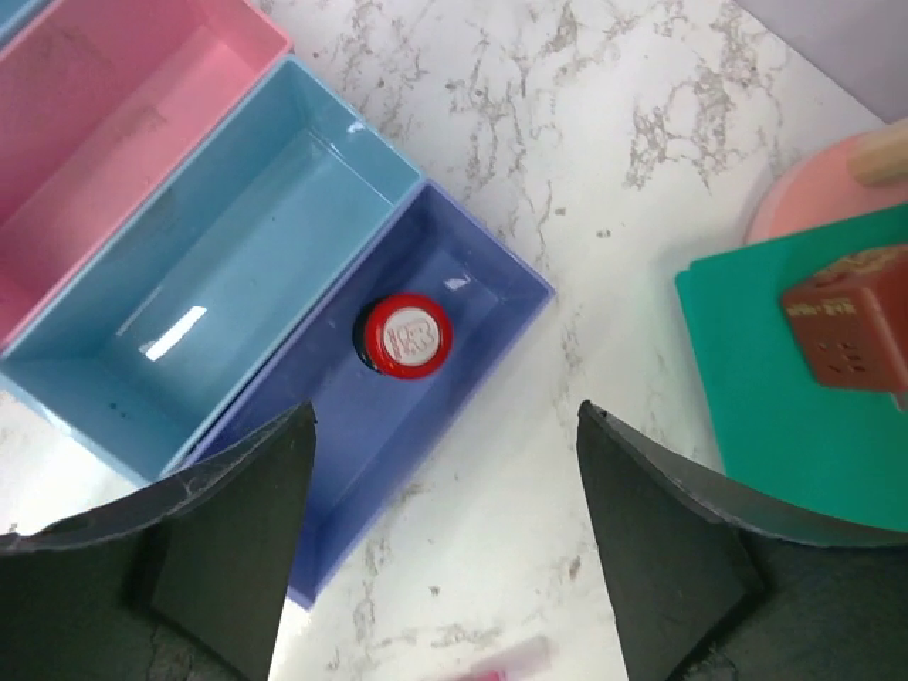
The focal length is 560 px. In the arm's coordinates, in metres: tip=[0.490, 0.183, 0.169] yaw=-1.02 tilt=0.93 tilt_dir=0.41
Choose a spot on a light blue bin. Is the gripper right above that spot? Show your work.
Light blue bin: at (134, 361)
Spot straight below the gripper: (396, 395)
Gap right in the picture ≈ -0.131 m
Gap up in the picture ≈ 0.020 m
Picture right, in the arm's axes = (cos(yaw), sin(yaw)) = (cos(-1.02), sin(-1.02)) = (0.523, -0.852)
Picture up, in the arm's axes = (-sin(yaw), cos(yaw)) = (0.852, 0.523)
Move = gap right × picture right + gap up × picture up = -0.131 × (0.523, -0.852) + 0.020 × (0.852, 0.523) = (-0.051, 0.122) m
New position = tip + move = (0.490, 0.183) + (-0.051, 0.122) = (0.439, 0.305) m
Length of the move = √((-0.051)² + 0.122²) = 0.132 m
Lined up (within 0.02 m)? 0.132 ≥ 0.02, so no
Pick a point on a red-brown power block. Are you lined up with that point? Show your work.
Red-brown power block: at (846, 312)
Spot straight below the gripper: (396, 395)
Gap right in the picture ≈ 0.207 m
Gap up in the picture ≈ 0.039 m
Picture right, in the arm's axes = (cos(yaw), sin(yaw)) = (cos(-1.02), sin(-1.02)) = (0.523, -0.852)
Picture up, in the arm's axes = (-sin(yaw), cos(yaw)) = (0.852, 0.523)
Move = gap right × picture right + gap up × picture up = 0.207 × (0.523, -0.852) + 0.039 × (0.852, 0.523) = (0.141, -0.156) m
New position = tip + move = (0.490, 0.183) + (0.141, -0.156) = (0.631, 0.027) m
Length of the move = √(0.141² + (-0.156)²) = 0.210 m
Lined up (within 0.02 m)? 0.210 ≥ 0.02, so no
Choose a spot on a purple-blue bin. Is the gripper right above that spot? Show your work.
Purple-blue bin: at (379, 426)
Spot straight below the gripper: (396, 395)
Gap right in the picture ≈ -0.009 m
Gap up in the picture ≈ -0.015 m
Picture right, in the arm's axes = (cos(yaw), sin(yaw)) = (cos(-1.02), sin(-1.02)) = (0.523, -0.852)
Picture up, in the arm's axes = (-sin(yaw), cos(yaw)) = (0.852, 0.523)
Move = gap right × picture right + gap up × picture up = -0.009 × (0.523, -0.852) + (-0.015) × (0.852, 0.523) = (-0.017, 0.000) m
New position = tip + move = (0.490, 0.183) + (-0.017, 0.000) = (0.473, 0.183) m
Length of the move = √((-0.017)² + 0.000²) = 0.017 m
Lined up (within 0.02 m)? 0.017 < 0.02, so yes
